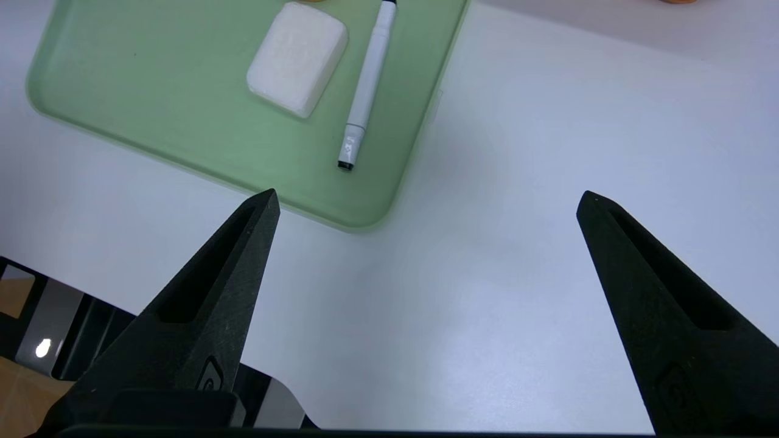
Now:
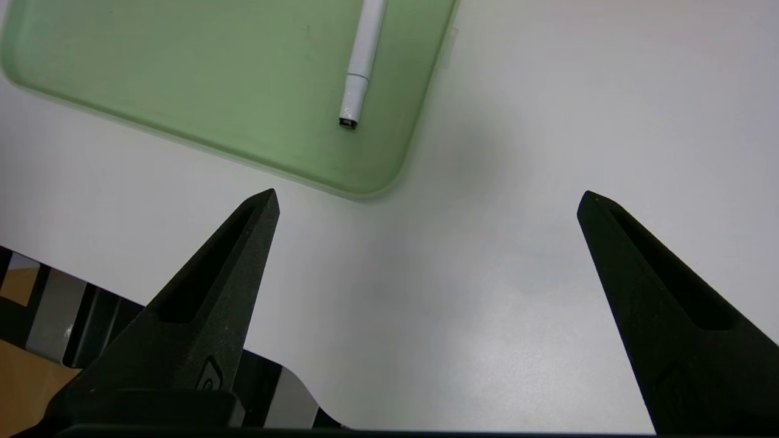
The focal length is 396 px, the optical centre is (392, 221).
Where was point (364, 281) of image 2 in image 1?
[353, 304]
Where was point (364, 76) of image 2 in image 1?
[361, 126]
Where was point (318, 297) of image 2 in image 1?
[312, 317]
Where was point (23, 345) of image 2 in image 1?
[13, 358]
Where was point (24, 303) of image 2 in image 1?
[16, 315]
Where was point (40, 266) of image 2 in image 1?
[36, 278]
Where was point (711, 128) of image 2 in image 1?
[648, 185]
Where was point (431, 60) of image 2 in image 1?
[419, 115]
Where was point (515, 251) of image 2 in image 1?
[485, 282]
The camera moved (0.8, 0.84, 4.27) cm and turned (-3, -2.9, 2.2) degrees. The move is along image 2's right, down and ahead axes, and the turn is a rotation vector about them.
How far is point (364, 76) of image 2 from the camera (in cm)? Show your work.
Match in image 1: (361, 126)
Lens distortion: small
Corrected for the turn = (361, 126) rotated by (3, 2.9, -2.2) degrees = (377, 105)
Parallax in y = 105 - 76 = 29 px
Pixels from centre = 105 - 221 = -116 px
Depth = (focal length * move down - pixels from centre * move ahead) / parallax = (396 * 0.84 - (-116) * 4.27) / 29 = (332.64 - (-495.32)) / 29 = 827.96 / 29 = 28.6 cm
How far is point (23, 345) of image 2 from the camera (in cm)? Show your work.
Match in image 1: (13, 358)
Lens distortion: small
Corrected for the turn = (13, 358) rotated by (3, 2.9, -2.2) degrees = (60, 343)
Parallax in x = 60 - 23 = 37 px
Pixels from centre = 60 - 392 = -332 px
Depth = (focal length * move right - pixels from centre * move ahead) / parallax = (396 * 0.8 - (-332) * 4.27) / 37 = (316.8 - (-1417.64)) / 37 = 1734.44 / 37 = 46.9 cm
